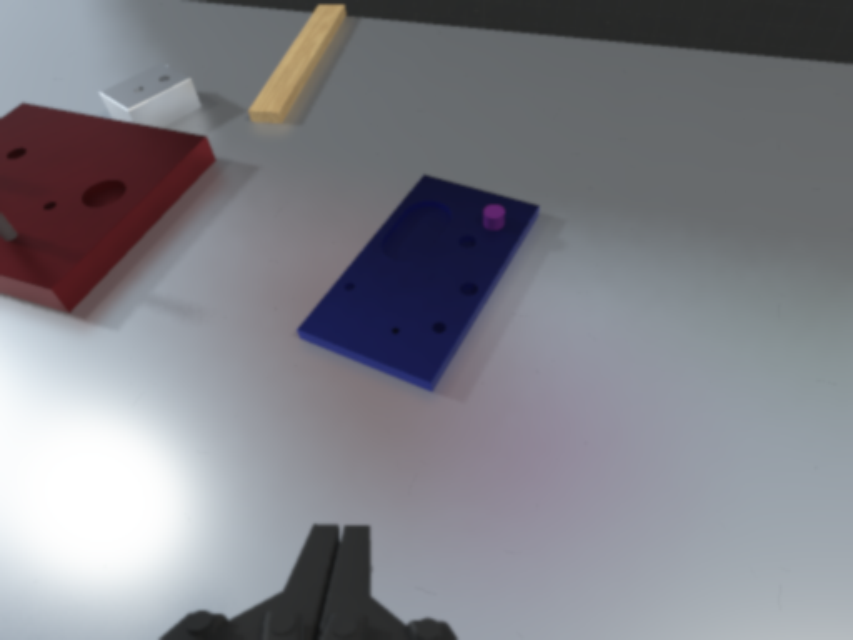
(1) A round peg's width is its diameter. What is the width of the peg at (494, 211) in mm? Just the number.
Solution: 14
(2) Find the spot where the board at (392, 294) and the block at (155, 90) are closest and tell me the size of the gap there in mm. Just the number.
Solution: 241
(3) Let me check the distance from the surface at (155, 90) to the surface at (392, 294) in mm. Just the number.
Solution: 314
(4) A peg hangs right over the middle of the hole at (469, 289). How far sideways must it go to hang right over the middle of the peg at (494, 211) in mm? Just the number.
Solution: 62
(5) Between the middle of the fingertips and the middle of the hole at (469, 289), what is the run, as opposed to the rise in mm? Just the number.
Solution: 211
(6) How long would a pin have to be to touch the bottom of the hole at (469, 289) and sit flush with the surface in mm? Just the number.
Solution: 6
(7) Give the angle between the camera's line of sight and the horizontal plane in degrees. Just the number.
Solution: 50
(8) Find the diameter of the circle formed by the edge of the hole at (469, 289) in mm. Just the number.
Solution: 11
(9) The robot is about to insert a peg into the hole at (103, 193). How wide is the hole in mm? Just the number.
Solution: 32
